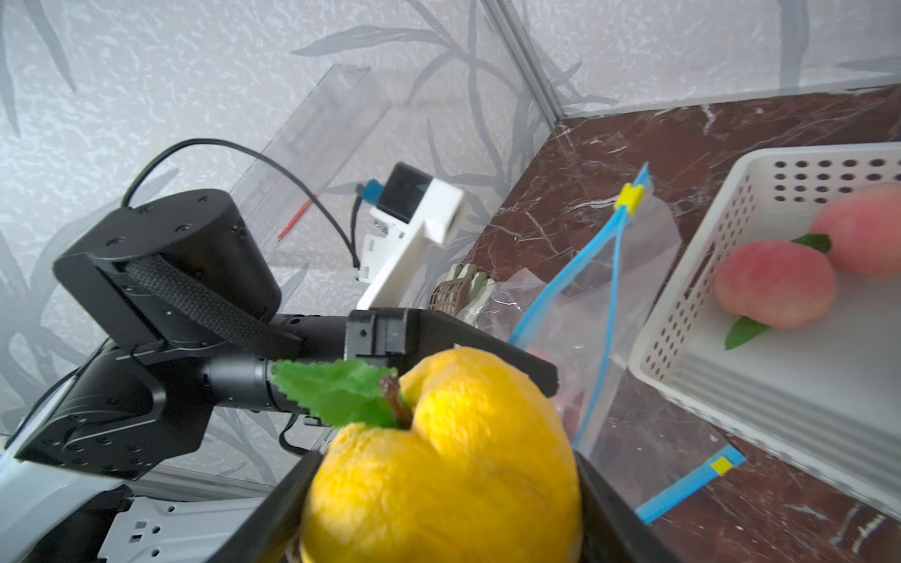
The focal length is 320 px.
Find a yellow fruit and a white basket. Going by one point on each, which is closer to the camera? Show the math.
Yellow fruit: at (455, 489), depth: about 6.7 cm
White basket: at (802, 391), depth: about 27.7 cm
Compare the depths: 6.7 < 27.7
Closer: yellow fruit
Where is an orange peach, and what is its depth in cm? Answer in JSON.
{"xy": [774, 284], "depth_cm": 27.1}
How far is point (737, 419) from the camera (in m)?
0.295
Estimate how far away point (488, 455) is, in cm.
7.0
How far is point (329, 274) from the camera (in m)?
0.623
